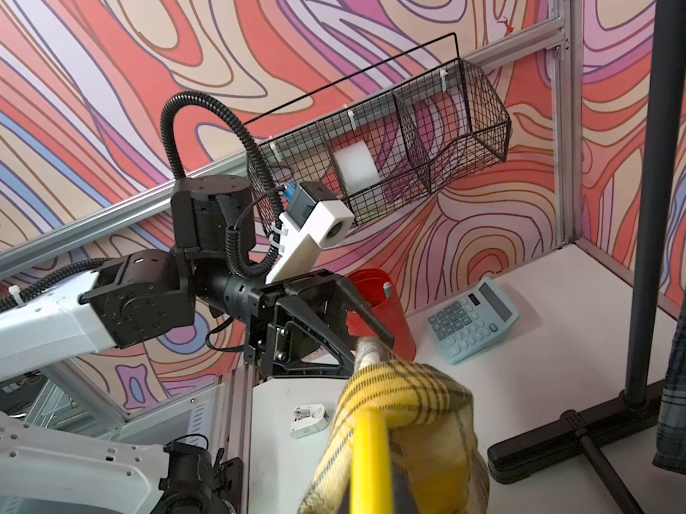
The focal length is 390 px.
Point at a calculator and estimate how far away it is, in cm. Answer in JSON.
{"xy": [471, 325], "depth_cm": 68.7}
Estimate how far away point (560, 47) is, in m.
0.632
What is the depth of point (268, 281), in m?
0.343
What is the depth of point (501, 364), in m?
0.633
